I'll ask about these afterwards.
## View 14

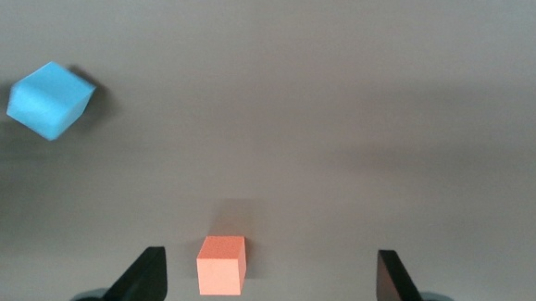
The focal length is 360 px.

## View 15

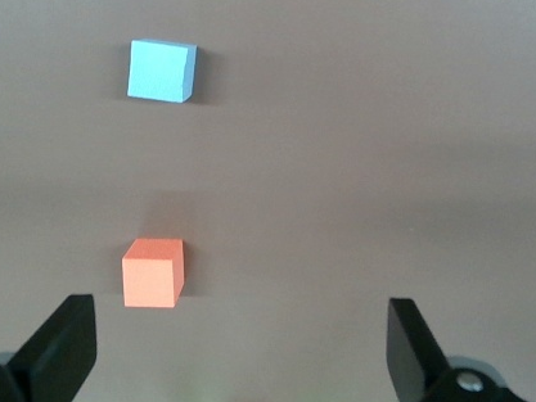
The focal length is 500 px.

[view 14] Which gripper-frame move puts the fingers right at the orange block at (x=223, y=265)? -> Left: 3.7 inches, then down: 7.1 inches, then forward: 13.0 inches
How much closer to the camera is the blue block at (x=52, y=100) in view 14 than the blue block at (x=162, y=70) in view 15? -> 3.9 inches
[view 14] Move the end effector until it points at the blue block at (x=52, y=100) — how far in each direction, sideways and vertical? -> Left: 11.1 inches, then up: 2.3 inches
